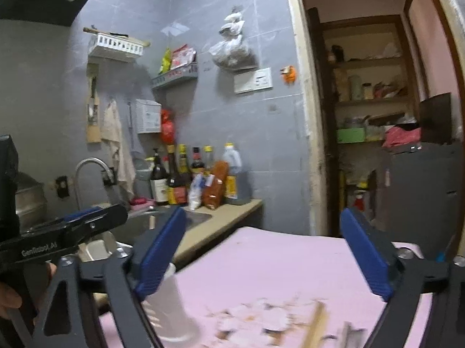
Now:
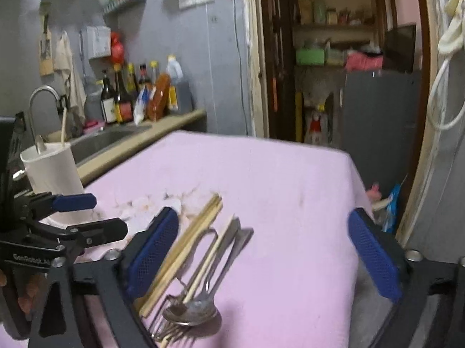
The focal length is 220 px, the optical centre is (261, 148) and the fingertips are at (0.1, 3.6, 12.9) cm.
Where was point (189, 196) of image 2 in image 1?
[293, 305]
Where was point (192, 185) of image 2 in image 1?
[291, 293]
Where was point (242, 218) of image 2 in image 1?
[354, 322]
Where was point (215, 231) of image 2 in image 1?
[333, 337]
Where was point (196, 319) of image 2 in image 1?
out of view
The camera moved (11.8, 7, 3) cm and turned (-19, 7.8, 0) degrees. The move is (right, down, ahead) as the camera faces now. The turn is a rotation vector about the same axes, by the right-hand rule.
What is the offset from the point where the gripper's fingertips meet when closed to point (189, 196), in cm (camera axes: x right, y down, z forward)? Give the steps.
Same point in image 1: (293, 305)
Lens distortion: too large to triangulate
Depth ≈ 32.2 cm
Right of the camera ≈ -11.1 cm
Down from the camera ≈ 7.5 cm
From the fingertips = (right, down, depth) - fingertips = (-11.1, 7.5, 32.2) - (0.1, 3.6, 12.9) = (-11.2, 3.9, 19.3) cm
If I closed now, would that point be between the fingertips? no
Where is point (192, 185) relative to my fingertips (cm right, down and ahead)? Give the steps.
Same point in image 1: (291, 293)
Lens distortion: too large to triangulate
Depth ≈ 35.1 cm
Right of the camera ≈ -11.5 cm
Down from the camera ≈ 6.2 cm
From the fingertips = (right, down, depth) - fingertips = (-11.5, 6.2, 35.1) - (0.1, 3.6, 12.9) = (-11.6, 2.6, 22.2) cm
If I closed now, would that point be between the fingertips? no
